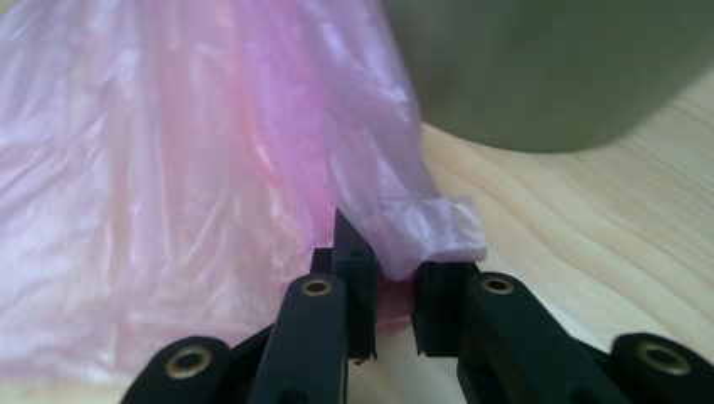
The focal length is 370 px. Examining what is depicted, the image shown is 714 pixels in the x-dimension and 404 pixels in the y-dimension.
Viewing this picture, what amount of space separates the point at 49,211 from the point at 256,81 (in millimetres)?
80

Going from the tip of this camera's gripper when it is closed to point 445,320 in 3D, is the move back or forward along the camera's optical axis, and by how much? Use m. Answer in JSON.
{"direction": "back", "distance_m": 0.035}

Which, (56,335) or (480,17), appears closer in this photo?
(56,335)

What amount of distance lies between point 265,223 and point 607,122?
12.6 cm

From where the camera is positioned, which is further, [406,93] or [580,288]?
[406,93]

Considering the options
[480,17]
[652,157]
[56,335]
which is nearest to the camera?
[56,335]

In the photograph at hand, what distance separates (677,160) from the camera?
148mm

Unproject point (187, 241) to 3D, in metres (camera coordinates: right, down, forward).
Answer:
(-0.044, 0.010, 0.095)

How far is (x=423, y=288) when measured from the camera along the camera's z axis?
80mm

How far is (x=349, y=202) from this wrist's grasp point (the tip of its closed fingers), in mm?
19

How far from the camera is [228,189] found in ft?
0.353

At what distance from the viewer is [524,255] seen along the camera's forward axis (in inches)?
4.81

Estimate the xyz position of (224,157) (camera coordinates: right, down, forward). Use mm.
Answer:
(-42, -14, 116)

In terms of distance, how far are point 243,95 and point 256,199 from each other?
0.052 metres

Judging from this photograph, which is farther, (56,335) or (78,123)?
(78,123)

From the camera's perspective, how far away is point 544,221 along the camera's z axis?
0.129 m

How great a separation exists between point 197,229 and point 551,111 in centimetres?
11.8

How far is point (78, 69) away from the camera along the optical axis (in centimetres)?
13.4

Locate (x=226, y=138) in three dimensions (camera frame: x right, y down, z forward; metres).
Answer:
(-0.043, -0.021, 0.122)

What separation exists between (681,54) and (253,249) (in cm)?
13.4

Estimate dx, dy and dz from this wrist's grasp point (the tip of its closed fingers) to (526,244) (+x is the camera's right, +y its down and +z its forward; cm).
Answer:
(4.9, 0.8, 1.2)

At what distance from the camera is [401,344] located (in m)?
0.088

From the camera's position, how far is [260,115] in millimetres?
130

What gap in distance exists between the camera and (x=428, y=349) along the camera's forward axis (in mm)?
78

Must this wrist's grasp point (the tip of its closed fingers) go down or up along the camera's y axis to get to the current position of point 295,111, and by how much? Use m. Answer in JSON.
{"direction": "up", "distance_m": 0.039}

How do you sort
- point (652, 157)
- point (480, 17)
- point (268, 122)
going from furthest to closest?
point (652, 157) > point (268, 122) > point (480, 17)

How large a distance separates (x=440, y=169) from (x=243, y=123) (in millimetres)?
73
